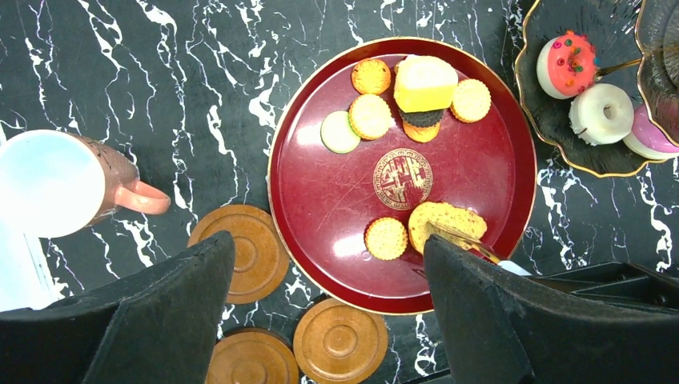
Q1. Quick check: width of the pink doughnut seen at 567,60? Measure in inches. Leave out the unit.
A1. 2.7

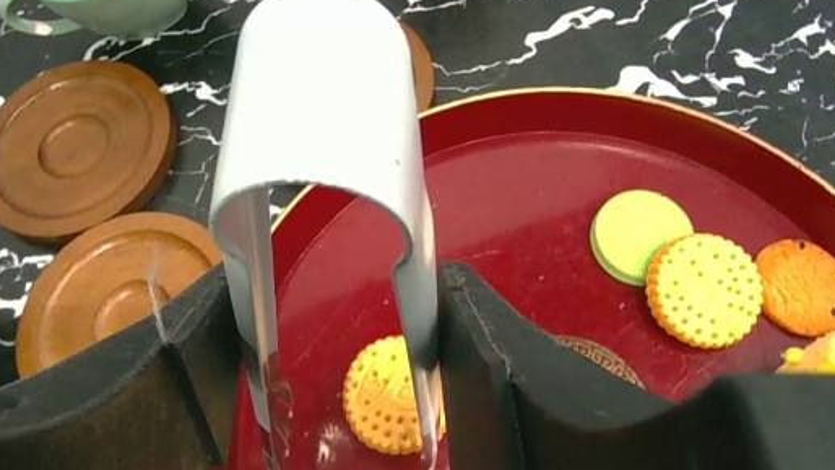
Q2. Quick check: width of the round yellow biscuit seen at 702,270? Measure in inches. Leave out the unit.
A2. 1.9

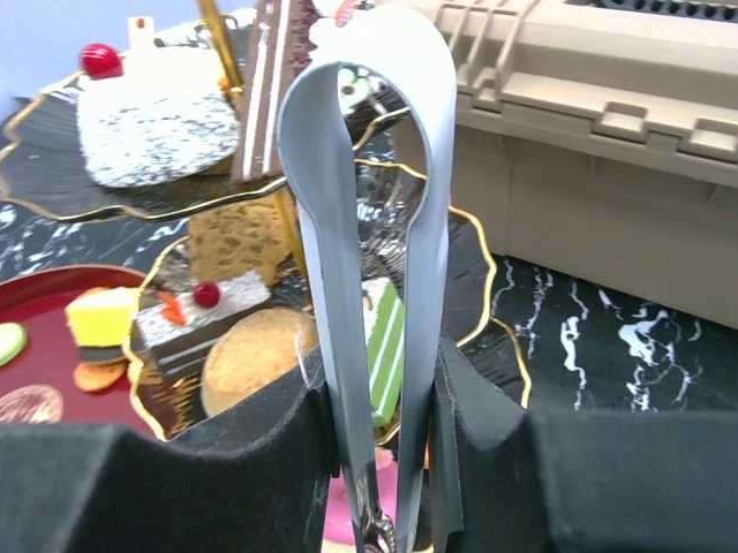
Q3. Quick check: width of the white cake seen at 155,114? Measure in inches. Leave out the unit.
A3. 2.0

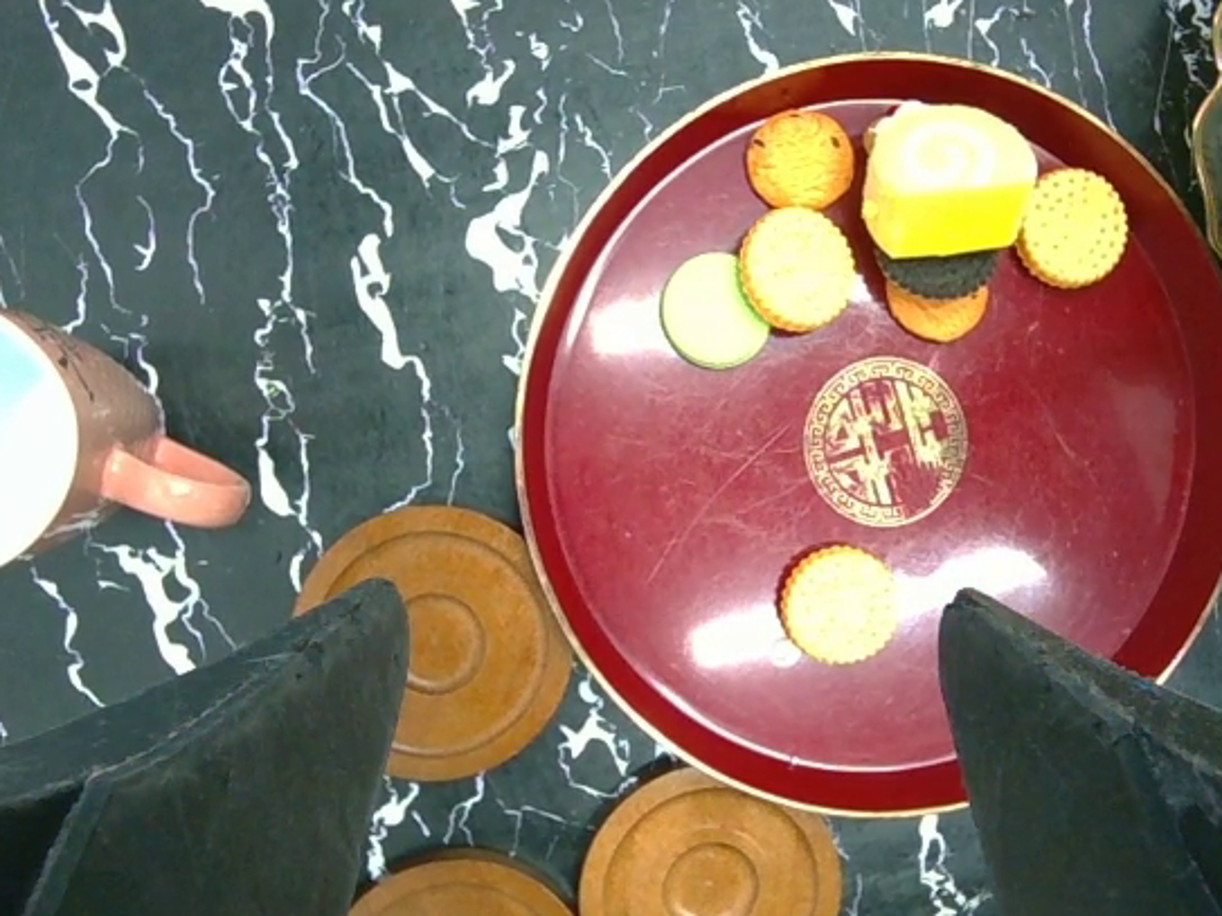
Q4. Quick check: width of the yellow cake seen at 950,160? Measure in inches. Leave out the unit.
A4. 2.4

